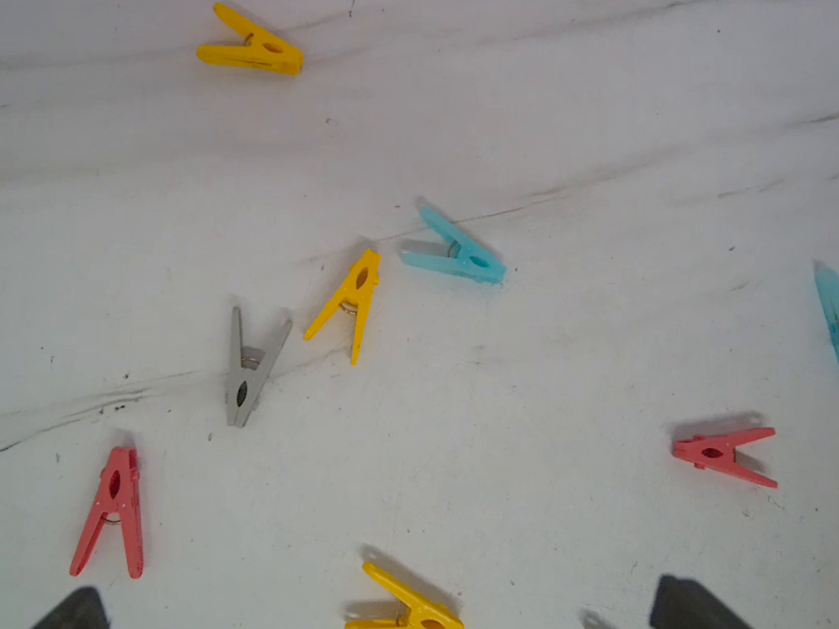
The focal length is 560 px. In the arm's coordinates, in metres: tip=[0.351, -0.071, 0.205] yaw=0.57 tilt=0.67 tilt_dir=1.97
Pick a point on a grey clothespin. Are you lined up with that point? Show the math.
Grey clothespin: at (251, 364)
Where the gripper would land if lowered vertically: (313, 469)
Gap right in the image ≈ -0.033 m
Gap up in the image ≈ 0.049 m
Image right, in the arm's axes = (cos(yaw), sin(yaw)) = (cos(0.57), sin(0.57)) = (0.842, 0.540)
Image up, in the arm's axes = (-sin(yaw), cos(yaw)) = (-0.540, 0.842)
Move = gap right · image right + gap up · image up = -0.033 · (0.842, 0.540) + 0.049 · (-0.540, 0.842) = (-0.054, 0.023) m
New position = tip + move = (0.351, -0.071) + (-0.054, 0.023) = (0.297, -0.048) m
Length of the move = √((-0.054)² + 0.023²) = 0.059 m
Lined up (within 0.02 m)? 0.059 ≥ 0.02, so no
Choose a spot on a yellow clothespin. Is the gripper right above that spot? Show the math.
Yellow clothespin: at (351, 299)
Where the gripper would land if lowered vertically: (313, 469)
Gap right in the image ≈ 0.018 m
Gap up in the image ≈ 0.080 m
Image right, in the arm's axes = (cos(yaw), sin(yaw)) = (cos(0.57), sin(0.57)) = (0.842, 0.540)
Image up, in the arm's axes = (-sin(yaw), cos(yaw)) = (-0.540, 0.842)
Move = gap right · image right + gap up · image up = 0.018 · (0.842, 0.540) + 0.080 · (-0.540, 0.842) = (-0.028, 0.077) m
New position = tip + move = (0.351, -0.071) + (-0.028, 0.077) = (0.323, 0.006) m
Length of the move = √((-0.028)² + 0.077²) = 0.082 m
Lined up (within 0.02 m)? 0.082 ≥ 0.02, so no
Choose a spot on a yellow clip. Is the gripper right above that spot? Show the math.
Yellow clip: at (262, 53)
Where the gripper would land if lowered vertically: (313, 469)
Gap right in the image ≈ -0.032 m
Gap up in the image ≈ 0.208 m
Image right, in the arm's axes = (cos(yaw), sin(yaw)) = (cos(0.57), sin(0.57)) = (0.842, 0.540)
Image up, in the arm's axes = (-sin(yaw), cos(yaw)) = (-0.540, 0.842)
Move = gap right · image right + gap up · image up = -0.032 · (0.842, 0.540) + 0.208 · (-0.540, 0.842) = (-0.139, 0.158) m
New position = tip + move = (0.351, -0.071) + (-0.139, 0.158) = (0.212, 0.087) m
Length of the move = √((-0.139)² + 0.158²) = 0.210 m
Lined up (within 0.02 m)? 0.210 ≥ 0.02, so no
